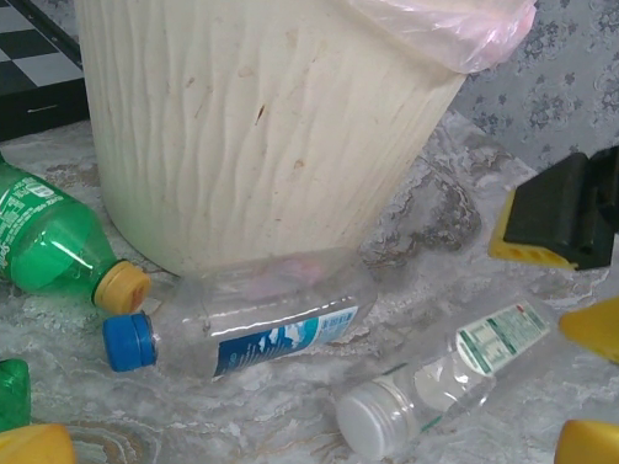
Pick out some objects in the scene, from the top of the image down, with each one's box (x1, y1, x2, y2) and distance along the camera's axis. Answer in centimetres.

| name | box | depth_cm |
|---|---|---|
| clear plastic bottle | [103, 249, 377, 378] | 26.0 |
| clear plastic bottle | [336, 290, 559, 460] | 28.3 |

